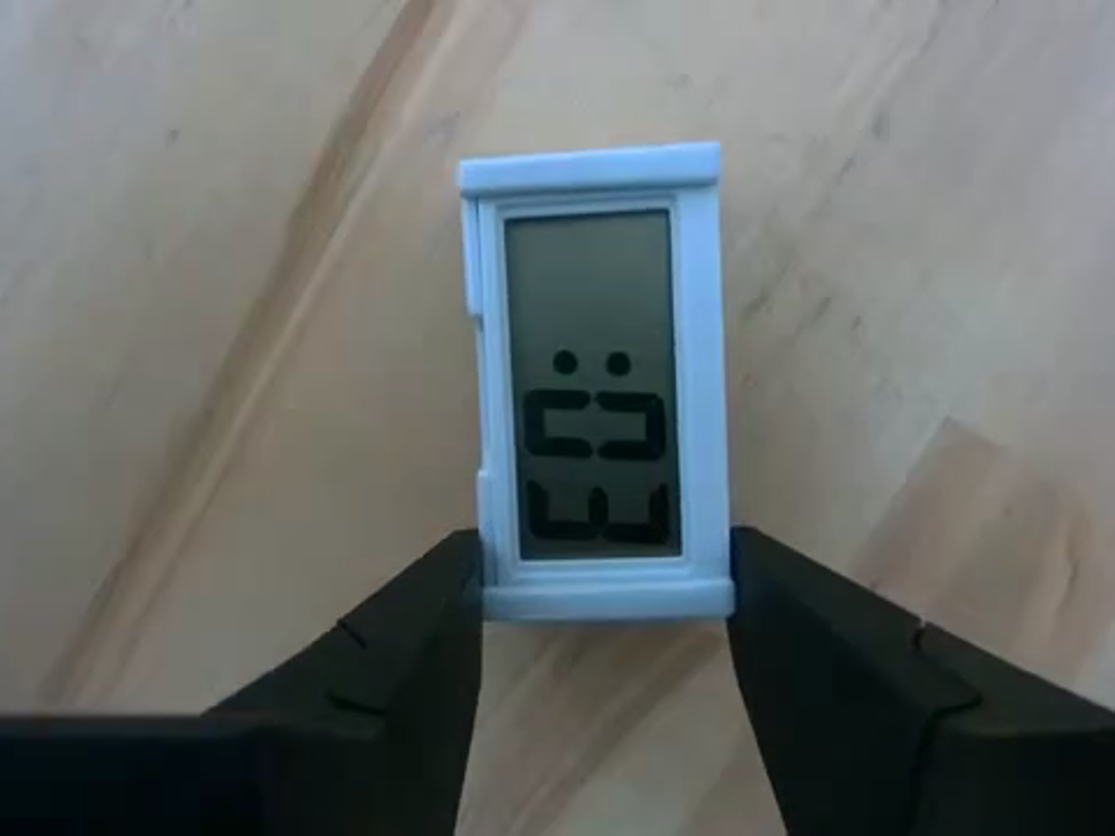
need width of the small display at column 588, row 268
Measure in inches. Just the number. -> 0.8
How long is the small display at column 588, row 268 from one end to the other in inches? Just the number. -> 1.8
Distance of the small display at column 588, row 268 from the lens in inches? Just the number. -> 3.9
